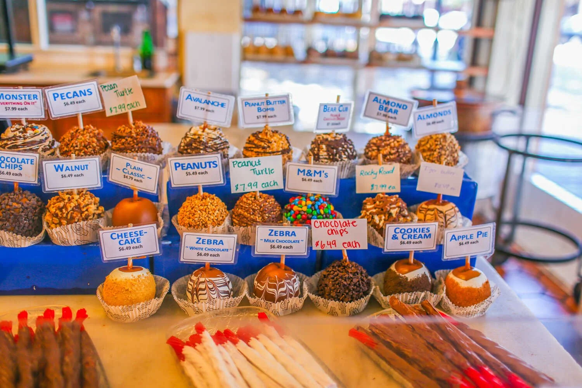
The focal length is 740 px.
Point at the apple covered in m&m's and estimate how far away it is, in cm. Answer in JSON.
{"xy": [308, 208], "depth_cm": 127.5}
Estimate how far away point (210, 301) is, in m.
1.191
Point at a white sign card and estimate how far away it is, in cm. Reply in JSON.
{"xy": [129, 242], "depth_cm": 118.1}
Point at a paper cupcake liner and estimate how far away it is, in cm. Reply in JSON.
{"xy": [206, 306], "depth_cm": 118.9}
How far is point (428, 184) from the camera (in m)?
1.318
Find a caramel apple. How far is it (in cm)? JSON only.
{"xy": [407, 277], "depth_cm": 124.4}
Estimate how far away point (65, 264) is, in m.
1.240
